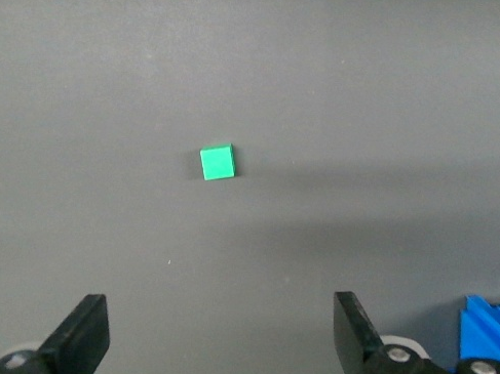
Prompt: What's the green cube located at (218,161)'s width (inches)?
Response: about 1.4 inches

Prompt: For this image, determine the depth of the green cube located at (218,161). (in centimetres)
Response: about 47.1 centimetres

